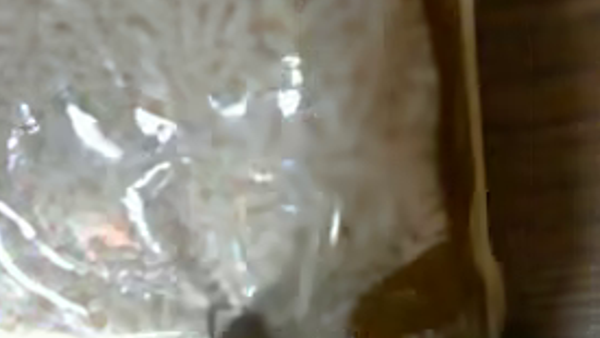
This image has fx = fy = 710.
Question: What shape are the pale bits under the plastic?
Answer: They look like small, thin, elongated grains or shreds.

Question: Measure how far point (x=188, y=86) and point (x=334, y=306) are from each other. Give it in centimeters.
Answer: 2.9

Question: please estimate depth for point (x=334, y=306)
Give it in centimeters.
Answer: 8.0

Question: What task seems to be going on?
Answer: Possibly handling a clear plastic package

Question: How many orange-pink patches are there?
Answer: There is one, at the lower left.

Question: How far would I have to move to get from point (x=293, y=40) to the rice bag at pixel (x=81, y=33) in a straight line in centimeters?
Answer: 2.4

